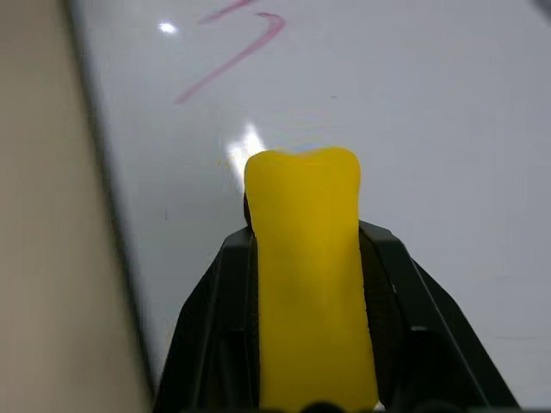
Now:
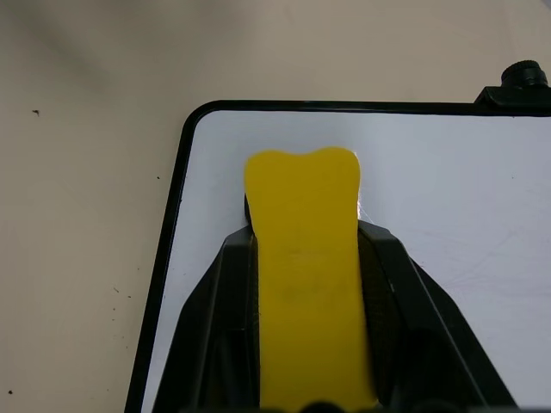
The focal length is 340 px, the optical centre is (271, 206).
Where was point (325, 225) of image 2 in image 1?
moved
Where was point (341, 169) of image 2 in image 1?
moved
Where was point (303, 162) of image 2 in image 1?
moved
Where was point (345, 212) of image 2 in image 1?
moved
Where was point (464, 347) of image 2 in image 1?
on the gripper
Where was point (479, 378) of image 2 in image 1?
on the gripper
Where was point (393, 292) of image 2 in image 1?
on the gripper
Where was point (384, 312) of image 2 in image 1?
on the gripper
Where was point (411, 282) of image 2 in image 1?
on the gripper
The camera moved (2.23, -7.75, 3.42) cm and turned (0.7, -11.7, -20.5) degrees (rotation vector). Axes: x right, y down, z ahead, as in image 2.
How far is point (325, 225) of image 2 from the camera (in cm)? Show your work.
In image 1: it moved, so can't triangulate
Estimated depth: about 8.8 cm
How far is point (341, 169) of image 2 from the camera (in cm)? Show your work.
In image 1: it moved, so can't triangulate
Estimated depth: about 9.5 cm
